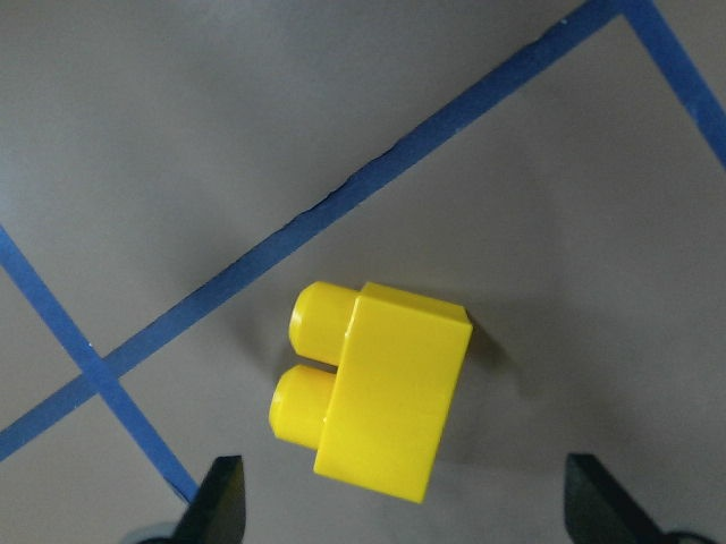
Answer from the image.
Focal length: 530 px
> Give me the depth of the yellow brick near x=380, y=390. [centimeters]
16.9 cm
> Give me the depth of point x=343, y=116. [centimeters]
18.5 cm
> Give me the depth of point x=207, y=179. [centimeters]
19.3 cm
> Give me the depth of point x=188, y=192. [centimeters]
19.4 cm
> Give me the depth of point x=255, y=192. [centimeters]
19.2 cm
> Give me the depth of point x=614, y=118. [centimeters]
17.6 cm
